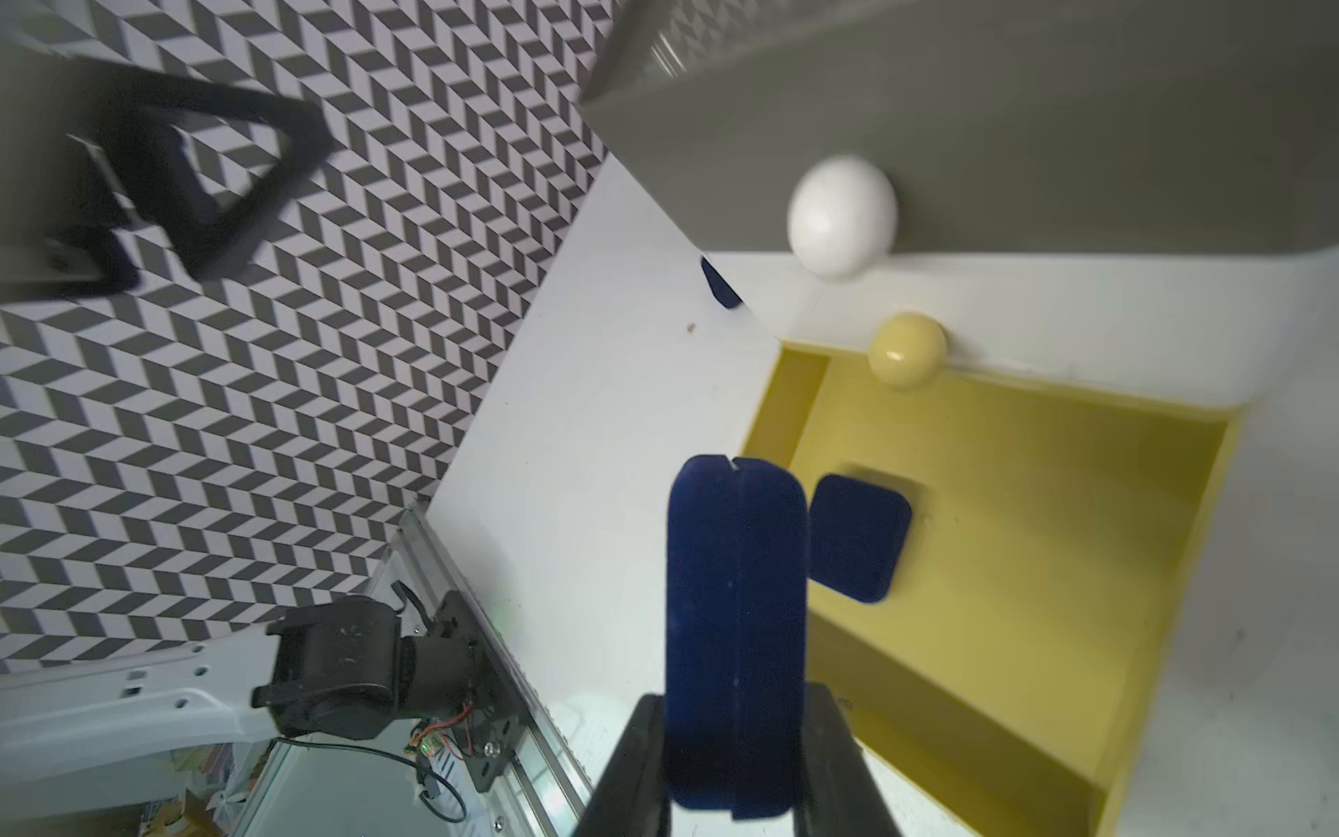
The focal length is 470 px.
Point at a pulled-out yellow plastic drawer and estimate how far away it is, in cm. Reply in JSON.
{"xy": [992, 678], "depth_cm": 21.4}
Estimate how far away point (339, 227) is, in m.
0.496
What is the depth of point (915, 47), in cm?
9.2
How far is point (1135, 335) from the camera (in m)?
0.136
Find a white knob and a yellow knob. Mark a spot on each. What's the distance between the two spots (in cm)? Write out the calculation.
White knob: at (844, 199), depth ≈ 11.8 cm
Yellow knob: at (909, 347), depth ≈ 17.0 cm
Difference across the image ≈ 4.7 cm
Depth difference = 17.0 − 11.8 = 5.2 cm
Distance = √(difference across the image² + depth difference²) = √(4.7² + 5.2²) = 7.0 cm
